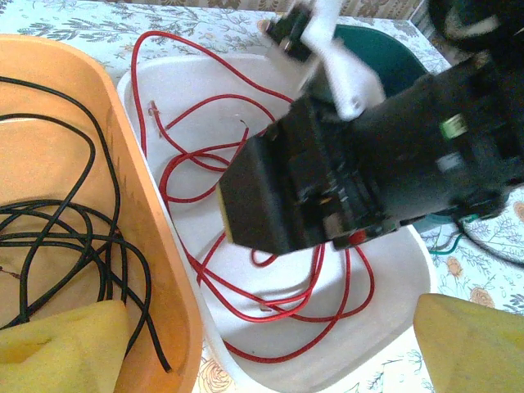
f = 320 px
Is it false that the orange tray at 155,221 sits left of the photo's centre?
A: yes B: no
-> B
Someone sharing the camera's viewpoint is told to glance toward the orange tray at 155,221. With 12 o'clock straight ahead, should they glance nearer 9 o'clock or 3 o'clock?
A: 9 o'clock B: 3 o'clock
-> A
